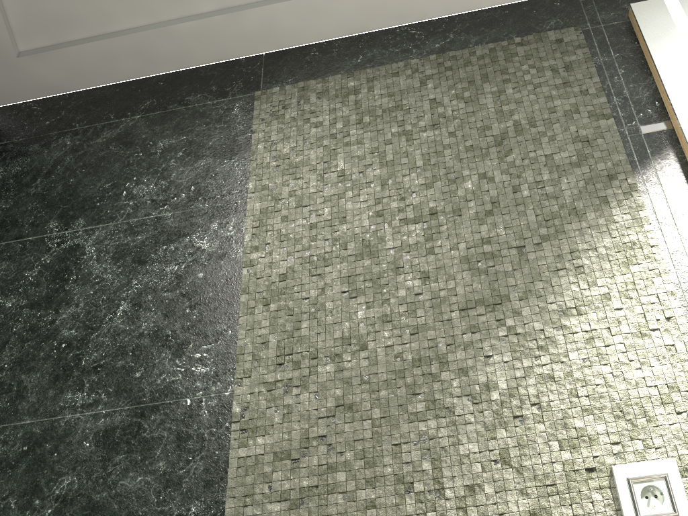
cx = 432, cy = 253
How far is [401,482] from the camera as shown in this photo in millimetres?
1217

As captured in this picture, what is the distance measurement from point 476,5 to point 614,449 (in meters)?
1.41

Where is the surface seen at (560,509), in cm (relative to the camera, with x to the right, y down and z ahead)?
(25, 50, 114)

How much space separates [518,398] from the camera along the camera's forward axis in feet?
4.14

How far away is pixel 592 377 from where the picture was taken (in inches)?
49.5

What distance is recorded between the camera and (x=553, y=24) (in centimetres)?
182

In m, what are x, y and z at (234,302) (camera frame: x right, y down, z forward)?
(-0.51, 0.13, 1.51)

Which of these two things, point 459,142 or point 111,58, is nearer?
point 459,142

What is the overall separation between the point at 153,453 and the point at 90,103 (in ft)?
4.22

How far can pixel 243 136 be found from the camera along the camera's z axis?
1.80 m

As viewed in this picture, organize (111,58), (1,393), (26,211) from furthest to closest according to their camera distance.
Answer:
(111,58) → (26,211) → (1,393)

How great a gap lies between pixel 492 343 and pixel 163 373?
2.64ft

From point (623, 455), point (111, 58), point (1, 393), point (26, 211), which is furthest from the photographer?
point (111, 58)

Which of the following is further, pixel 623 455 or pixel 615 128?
pixel 615 128

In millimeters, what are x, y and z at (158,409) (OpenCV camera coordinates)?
(-648, 369, 1391)

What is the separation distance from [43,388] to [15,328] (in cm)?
23

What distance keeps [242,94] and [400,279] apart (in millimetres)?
904

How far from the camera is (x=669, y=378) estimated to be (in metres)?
1.23

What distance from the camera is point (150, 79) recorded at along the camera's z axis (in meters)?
2.01

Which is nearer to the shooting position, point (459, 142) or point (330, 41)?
point (459, 142)

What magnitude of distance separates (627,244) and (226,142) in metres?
1.21

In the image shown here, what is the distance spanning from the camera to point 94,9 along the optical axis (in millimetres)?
1822

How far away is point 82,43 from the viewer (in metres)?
1.89
